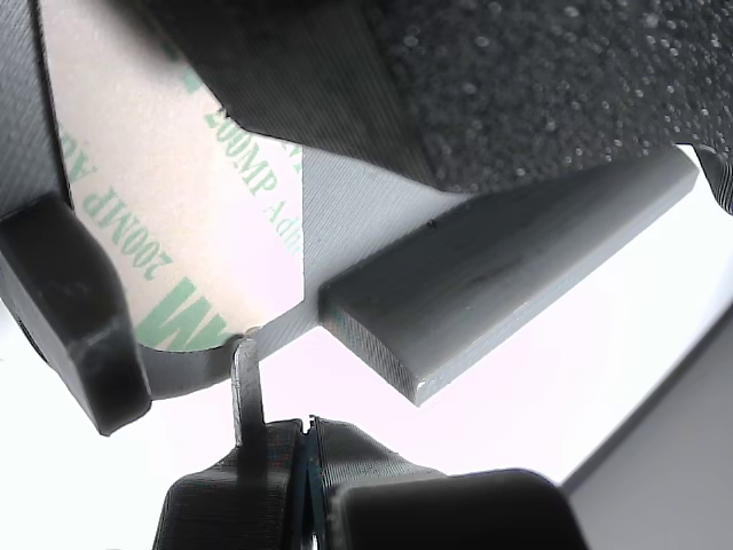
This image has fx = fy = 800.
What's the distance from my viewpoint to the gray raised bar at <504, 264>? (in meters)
0.123 m
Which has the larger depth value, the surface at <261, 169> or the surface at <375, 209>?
the surface at <375, 209>
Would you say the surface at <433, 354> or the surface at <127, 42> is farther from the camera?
the surface at <433, 354>
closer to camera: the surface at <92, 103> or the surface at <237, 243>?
the surface at <92, 103>
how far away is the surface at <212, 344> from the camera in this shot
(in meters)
0.103 m
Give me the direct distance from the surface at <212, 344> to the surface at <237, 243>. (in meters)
0.015 m
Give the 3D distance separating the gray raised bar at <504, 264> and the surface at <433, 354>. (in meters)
0.022 m
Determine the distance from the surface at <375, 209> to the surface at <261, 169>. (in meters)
0.027 m
